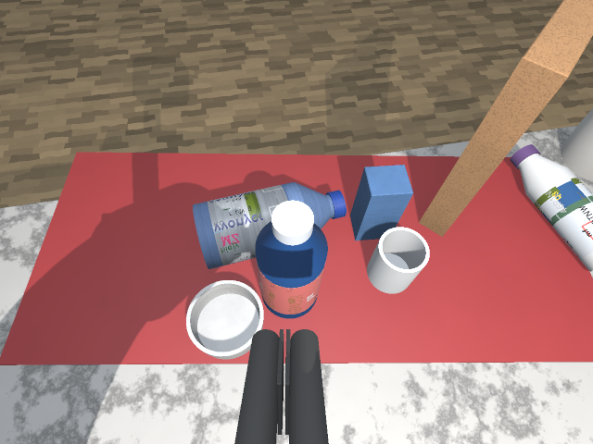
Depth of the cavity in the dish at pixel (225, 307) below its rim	0.024 m
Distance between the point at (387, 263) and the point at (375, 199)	0.061 m
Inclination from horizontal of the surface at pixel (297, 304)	90 degrees
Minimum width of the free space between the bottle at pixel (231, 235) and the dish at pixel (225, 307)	0.016 m
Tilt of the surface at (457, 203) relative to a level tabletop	90 degrees
